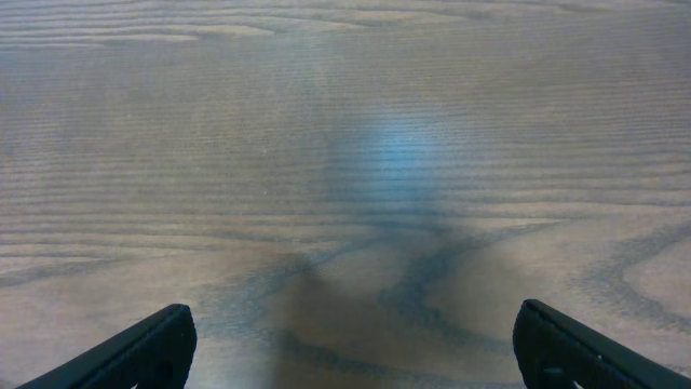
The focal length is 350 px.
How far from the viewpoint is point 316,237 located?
0.668 ft

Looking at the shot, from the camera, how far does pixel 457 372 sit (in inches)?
6.70

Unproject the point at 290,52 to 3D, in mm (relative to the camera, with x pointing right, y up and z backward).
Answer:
(-45, 112, -274)

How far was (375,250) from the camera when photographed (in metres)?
0.199

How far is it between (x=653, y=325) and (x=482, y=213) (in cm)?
9.9

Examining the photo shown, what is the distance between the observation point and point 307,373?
0.172 meters

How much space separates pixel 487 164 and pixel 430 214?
5.3 centimetres

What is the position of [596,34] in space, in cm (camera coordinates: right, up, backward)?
(19.6, 12.8, -27.4)

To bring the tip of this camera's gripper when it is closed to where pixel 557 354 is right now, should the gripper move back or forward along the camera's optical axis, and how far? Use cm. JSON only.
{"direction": "back", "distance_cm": 2.6}

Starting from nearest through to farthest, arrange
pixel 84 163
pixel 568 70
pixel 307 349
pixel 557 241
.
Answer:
pixel 307 349 → pixel 557 241 → pixel 84 163 → pixel 568 70

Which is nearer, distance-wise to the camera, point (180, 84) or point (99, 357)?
point (99, 357)

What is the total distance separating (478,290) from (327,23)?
0.767ft

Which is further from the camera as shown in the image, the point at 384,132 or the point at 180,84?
the point at 180,84

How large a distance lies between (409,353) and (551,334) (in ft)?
0.377

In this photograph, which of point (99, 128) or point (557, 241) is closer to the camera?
point (557, 241)

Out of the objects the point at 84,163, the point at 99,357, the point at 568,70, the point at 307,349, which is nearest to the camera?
the point at 99,357

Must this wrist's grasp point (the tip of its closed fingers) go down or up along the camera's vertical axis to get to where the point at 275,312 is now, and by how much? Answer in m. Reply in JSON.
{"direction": "down", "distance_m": 0.028}

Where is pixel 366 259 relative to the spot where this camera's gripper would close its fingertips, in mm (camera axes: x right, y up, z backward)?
(11, -2, -102)

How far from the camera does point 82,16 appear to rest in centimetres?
30.1

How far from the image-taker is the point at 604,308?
18.1cm

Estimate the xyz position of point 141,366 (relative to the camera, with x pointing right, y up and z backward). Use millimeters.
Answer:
(-45, -37, -76)

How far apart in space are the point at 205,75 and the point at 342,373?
0.746 feet

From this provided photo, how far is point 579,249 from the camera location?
0.644 feet

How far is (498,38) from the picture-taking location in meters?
0.275

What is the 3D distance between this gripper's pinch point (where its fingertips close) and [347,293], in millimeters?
95

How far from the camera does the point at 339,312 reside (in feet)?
0.605

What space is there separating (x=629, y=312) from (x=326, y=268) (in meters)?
0.160
